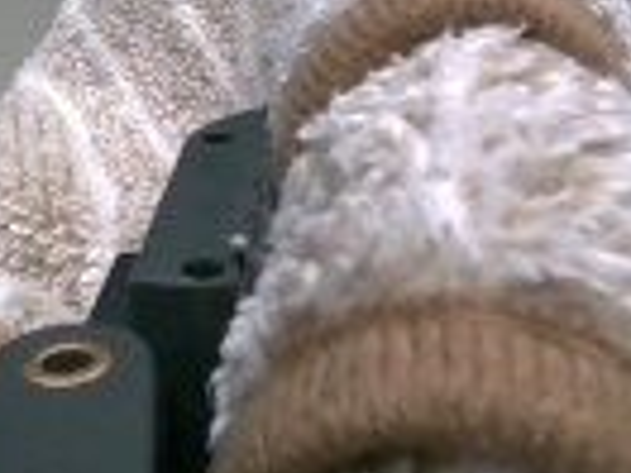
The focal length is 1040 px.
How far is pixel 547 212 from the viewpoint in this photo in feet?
0.24

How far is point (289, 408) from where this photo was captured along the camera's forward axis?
2.61 inches

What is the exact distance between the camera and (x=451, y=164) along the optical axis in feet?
0.25

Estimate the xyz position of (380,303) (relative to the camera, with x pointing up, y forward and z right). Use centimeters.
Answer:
(-0.4, 6.9, 0.4)

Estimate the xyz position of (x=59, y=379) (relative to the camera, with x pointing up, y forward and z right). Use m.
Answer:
(-0.010, 0.074, -0.018)

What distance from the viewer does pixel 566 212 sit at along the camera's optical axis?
72 mm

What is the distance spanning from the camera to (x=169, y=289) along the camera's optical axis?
3.25 inches

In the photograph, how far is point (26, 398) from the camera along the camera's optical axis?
72 mm

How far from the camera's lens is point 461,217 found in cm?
7.2

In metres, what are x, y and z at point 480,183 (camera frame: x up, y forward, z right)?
(0.004, 0.074, 0.012)

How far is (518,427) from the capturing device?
6.1 centimetres

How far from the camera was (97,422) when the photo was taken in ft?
0.23
